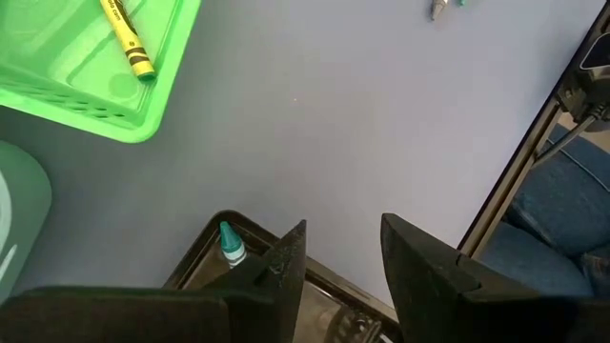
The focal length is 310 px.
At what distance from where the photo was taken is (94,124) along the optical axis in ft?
0.318

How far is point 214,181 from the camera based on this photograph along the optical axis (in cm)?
16.8

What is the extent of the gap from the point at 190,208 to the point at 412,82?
16.4 cm

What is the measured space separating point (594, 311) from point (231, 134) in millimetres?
159

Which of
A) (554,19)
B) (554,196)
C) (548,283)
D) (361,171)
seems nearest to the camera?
(361,171)

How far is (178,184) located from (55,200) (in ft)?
0.177

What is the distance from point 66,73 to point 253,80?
8.6 cm

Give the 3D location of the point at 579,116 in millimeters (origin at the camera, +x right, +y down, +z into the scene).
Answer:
(222, -47, 249)

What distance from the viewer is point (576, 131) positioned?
24.7 centimetres

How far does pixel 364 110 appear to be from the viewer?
0.199 m

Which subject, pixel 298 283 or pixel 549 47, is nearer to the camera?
pixel 298 283

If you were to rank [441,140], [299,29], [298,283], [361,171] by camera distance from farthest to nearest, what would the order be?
[441,140] → [361,171] → [299,29] → [298,283]

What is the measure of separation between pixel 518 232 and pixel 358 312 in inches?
16.48

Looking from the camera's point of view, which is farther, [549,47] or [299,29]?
[549,47]

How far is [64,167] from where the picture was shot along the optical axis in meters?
0.143

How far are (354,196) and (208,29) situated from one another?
0.129 metres

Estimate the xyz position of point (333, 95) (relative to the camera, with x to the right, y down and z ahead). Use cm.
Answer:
(1.6, -4.8, 19.0)

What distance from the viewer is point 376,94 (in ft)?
0.660

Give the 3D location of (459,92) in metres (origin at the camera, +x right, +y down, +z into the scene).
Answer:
(0.113, -0.060, 0.227)

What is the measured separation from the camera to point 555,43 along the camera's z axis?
262 mm

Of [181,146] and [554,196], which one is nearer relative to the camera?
[181,146]

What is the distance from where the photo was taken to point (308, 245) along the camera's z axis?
191mm

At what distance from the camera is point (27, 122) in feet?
0.449
